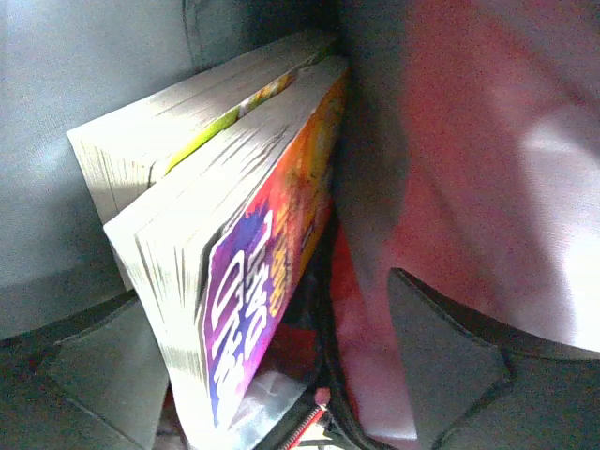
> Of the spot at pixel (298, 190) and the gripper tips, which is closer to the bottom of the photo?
the gripper tips
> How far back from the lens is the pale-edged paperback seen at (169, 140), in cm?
11.0 centimetres
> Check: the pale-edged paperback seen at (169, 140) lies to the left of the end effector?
yes
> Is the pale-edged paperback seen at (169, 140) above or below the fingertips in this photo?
above
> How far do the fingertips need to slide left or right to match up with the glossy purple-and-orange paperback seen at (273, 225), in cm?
left 0.4 centimetres
